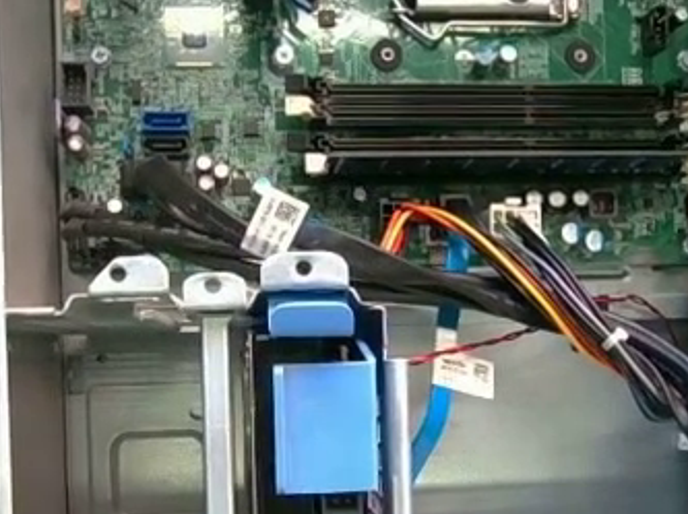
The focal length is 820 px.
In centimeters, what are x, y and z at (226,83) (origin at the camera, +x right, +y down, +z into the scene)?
(-4.3, -6.3, 30.8)

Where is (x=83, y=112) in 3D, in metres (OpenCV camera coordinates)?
(-0.092, -0.051, 0.296)

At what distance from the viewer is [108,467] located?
0.30m

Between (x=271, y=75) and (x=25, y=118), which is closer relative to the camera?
(x=25, y=118)

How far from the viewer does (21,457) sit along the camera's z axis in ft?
0.78

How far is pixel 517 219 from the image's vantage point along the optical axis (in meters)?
0.29

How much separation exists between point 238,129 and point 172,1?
5.2cm

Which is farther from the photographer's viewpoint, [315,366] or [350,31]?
[350,31]

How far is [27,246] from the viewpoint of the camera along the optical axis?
0.25 m

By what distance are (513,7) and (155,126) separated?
140 millimetres

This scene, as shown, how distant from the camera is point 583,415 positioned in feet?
1.08

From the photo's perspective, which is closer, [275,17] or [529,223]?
[529,223]

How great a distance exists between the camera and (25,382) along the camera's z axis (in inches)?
9.77

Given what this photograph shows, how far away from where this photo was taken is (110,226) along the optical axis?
0.827 feet

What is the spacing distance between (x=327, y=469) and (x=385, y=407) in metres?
0.02

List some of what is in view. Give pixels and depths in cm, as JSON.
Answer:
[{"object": "disk", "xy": [329, 426], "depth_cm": 16.0}]

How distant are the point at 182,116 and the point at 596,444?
0.674 feet

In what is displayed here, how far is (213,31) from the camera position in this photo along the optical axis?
309 millimetres
